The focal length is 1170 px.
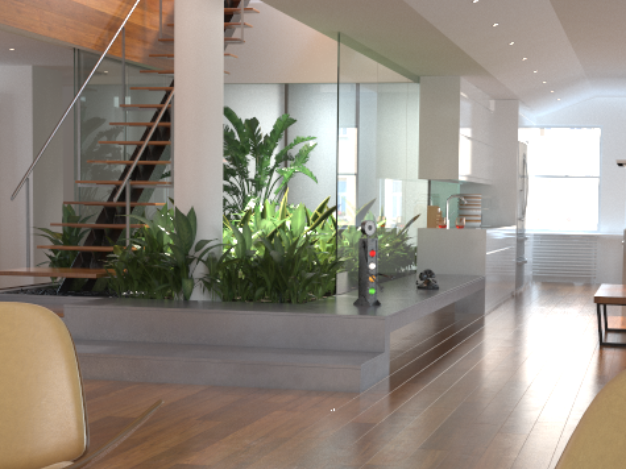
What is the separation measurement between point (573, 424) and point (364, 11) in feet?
10.7

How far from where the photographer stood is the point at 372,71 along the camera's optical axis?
9422 mm

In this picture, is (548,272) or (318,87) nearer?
(318,87)

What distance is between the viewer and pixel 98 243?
9066mm

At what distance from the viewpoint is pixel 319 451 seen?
4.87m

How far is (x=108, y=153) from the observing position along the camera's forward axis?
10.4m

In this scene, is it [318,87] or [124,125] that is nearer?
[124,125]

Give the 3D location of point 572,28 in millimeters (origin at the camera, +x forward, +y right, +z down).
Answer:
(9700, 2165, -1720)

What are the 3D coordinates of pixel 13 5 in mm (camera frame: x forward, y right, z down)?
(8700, -2143, -1640)

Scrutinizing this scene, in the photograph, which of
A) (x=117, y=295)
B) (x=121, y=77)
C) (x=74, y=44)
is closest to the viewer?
(x=117, y=295)

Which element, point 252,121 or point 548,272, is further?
point 548,272

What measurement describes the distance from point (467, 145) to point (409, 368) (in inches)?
184

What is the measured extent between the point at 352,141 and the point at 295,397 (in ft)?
10.1

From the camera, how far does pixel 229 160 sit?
37.5 feet

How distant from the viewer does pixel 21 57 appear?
441 inches

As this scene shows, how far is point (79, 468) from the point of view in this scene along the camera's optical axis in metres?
2.92

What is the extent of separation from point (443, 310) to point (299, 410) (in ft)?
16.1

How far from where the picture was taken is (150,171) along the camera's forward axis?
959 cm

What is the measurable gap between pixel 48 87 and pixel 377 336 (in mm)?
6372

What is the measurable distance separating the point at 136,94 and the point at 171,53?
708 millimetres

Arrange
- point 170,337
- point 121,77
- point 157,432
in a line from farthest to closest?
point 121,77, point 170,337, point 157,432

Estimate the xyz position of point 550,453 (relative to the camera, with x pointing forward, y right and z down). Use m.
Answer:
(4.82, 1.00, 0.92)

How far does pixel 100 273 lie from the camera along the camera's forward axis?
26.8 ft
